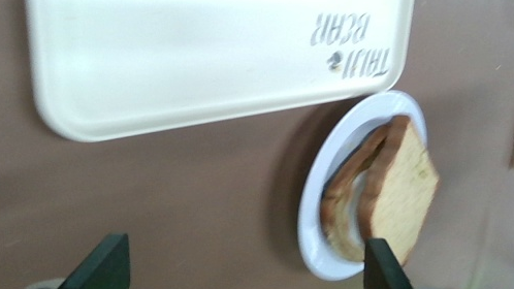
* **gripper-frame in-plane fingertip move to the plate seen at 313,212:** right by 5.0 centimetres, down by 6.0 centimetres
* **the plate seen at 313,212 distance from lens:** 39.2 centimetres
